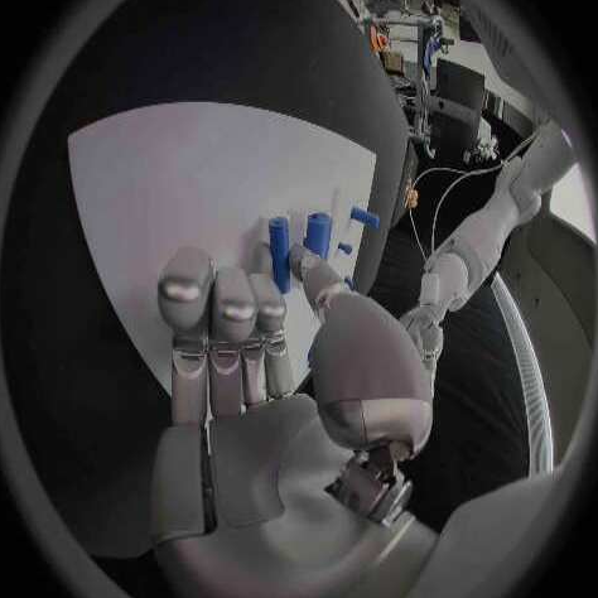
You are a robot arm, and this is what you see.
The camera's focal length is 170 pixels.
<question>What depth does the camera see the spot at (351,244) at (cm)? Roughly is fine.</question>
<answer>Around 30 cm</answer>
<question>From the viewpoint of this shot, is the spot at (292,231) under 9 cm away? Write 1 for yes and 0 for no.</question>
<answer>0</answer>
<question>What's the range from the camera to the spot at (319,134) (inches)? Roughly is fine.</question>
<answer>Around 5 in</answer>
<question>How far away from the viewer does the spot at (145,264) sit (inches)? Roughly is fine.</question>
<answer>Around 3 in</answer>
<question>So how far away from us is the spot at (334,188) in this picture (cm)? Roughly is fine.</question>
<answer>Around 19 cm</answer>
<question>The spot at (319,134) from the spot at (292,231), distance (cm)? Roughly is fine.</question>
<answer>Around 8 cm</answer>
